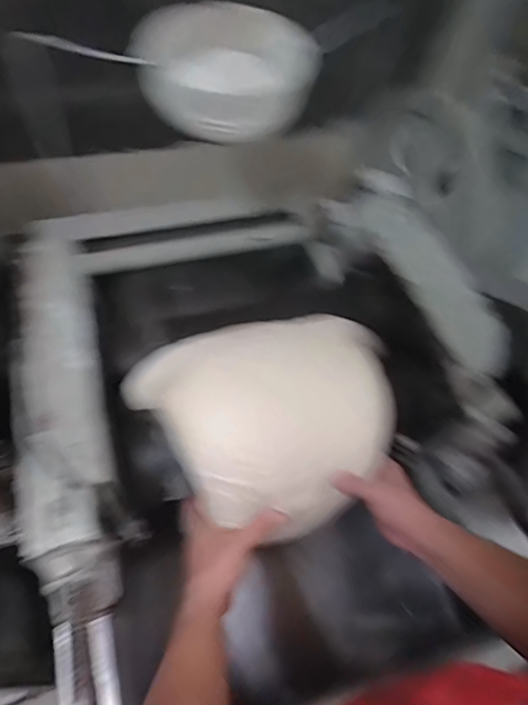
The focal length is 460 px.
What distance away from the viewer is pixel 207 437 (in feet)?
1.672

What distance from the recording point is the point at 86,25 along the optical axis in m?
0.850

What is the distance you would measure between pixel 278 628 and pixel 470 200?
931 mm

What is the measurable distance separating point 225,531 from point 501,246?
2.980 ft

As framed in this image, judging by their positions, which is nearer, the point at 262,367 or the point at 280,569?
the point at 262,367

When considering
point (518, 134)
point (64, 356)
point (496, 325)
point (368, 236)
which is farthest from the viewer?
point (518, 134)

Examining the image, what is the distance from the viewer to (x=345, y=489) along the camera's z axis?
561 millimetres

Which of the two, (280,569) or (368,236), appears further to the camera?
(280,569)

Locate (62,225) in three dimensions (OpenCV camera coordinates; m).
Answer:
(-0.427, -0.269, 0.984)

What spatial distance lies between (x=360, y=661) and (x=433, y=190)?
0.963 meters

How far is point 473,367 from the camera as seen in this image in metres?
0.534

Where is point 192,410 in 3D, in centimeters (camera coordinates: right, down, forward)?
(-7.9, 6.4, 51.3)

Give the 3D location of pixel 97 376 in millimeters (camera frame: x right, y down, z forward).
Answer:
(-178, 26, 496)

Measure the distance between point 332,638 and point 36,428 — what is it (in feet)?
2.412

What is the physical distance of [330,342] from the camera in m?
0.577

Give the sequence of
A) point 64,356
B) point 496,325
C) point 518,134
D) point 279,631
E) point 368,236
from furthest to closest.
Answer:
point 518,134
point 279,631
point 368,236
point 496,325
point 64,356

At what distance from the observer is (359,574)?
0.938 meters

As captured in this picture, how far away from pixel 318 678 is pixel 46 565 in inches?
24.25

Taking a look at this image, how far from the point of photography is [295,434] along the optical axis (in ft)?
1.781

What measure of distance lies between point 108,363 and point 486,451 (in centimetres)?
50.9

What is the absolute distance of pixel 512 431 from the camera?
1.966 feet

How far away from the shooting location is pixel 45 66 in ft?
2.944

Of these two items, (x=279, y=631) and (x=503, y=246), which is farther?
(x=503, y=246)
